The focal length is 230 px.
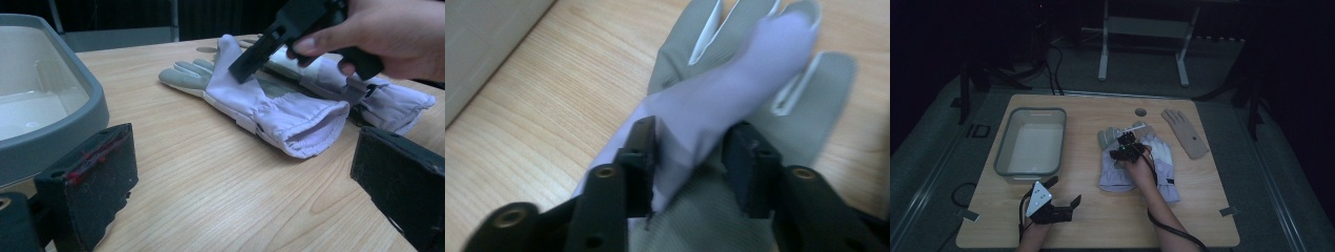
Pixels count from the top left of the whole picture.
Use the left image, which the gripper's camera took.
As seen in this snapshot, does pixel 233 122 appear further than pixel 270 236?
Yes

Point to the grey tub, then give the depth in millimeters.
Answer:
(46,105), 261 millimeters

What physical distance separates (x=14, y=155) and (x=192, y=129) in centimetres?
17.5

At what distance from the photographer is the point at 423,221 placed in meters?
0.061

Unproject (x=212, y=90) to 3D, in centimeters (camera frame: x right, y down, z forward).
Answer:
(-1.2, -4.4, 27.5)

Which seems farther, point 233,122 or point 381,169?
point 233,122

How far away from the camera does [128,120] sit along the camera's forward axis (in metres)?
0.252

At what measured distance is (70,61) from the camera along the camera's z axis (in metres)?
0.150

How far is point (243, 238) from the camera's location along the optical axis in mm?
147

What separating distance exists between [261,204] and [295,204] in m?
0.027

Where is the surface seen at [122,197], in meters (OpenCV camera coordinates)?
(-0.035, 0.024, 0.078)

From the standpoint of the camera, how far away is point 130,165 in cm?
8.4

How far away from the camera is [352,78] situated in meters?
0.275

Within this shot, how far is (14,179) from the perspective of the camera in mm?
77

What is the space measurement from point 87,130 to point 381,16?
0.228 metres

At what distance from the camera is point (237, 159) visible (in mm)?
210

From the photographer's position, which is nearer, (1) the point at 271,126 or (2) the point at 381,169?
(2) the point at 381,169

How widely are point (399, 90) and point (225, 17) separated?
5.385 feet
